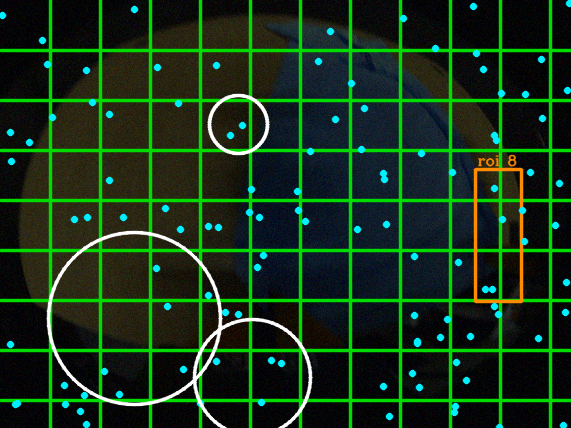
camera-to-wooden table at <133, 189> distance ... 140 millimetres
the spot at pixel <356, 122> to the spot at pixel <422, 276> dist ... 195 millimetres
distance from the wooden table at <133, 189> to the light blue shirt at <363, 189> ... 206 millimetres
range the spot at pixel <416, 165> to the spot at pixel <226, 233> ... 207 millimetres
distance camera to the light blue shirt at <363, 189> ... 167 millimetres
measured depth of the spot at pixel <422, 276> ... 168 millimetres
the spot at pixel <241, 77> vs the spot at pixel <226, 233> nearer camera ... the spot at pixel <226, 233>
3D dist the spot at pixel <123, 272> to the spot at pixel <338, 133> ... 247 millimetres
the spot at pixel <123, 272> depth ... 127 millimetres
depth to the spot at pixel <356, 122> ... 177 millimetres
